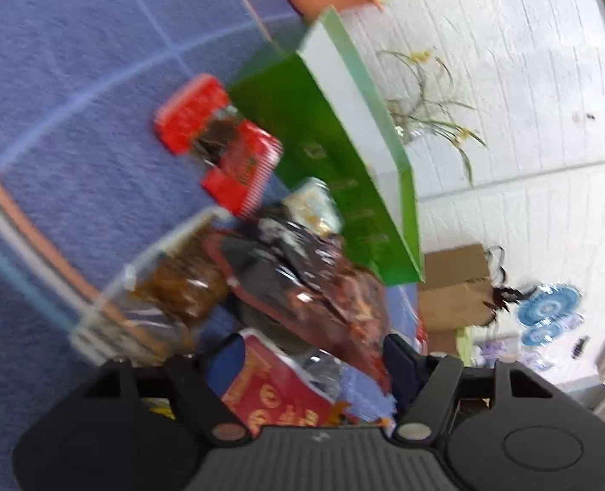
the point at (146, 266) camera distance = 137 millimeters.
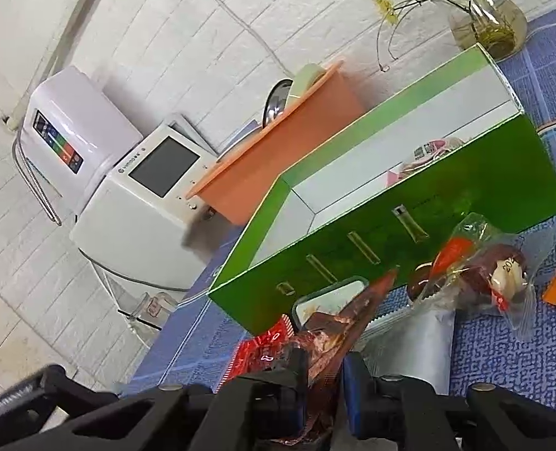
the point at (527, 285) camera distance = 165 millimeters.
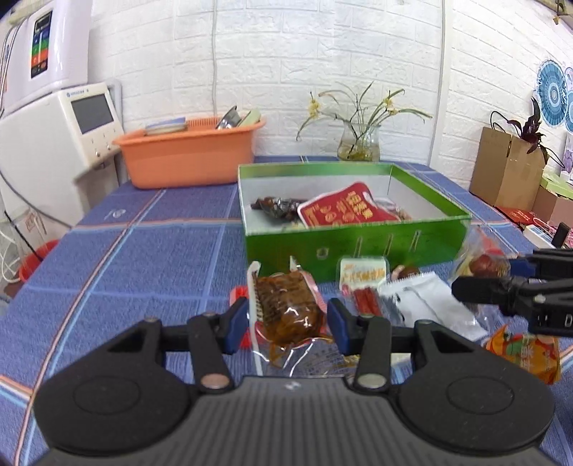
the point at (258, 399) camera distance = 52 millimeters.
